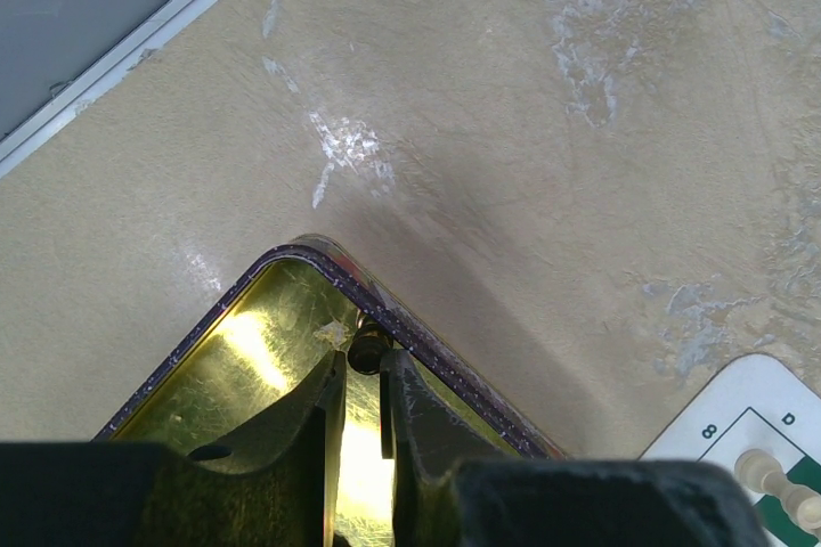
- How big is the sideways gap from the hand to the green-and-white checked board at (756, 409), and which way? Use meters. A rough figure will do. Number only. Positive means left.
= -0.16
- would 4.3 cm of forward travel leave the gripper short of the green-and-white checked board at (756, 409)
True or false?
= false
